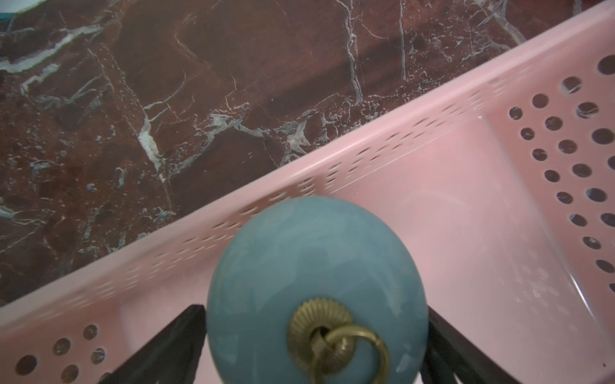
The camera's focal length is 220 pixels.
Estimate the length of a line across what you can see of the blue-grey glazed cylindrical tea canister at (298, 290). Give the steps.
Actual size ≈ 7.7 cm
Edges: (209, 290), (423, 290)
Size in pixels = 423 - 209 = 214 px
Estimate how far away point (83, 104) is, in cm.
18.1
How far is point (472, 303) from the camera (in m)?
0.154
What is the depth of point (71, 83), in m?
0.184
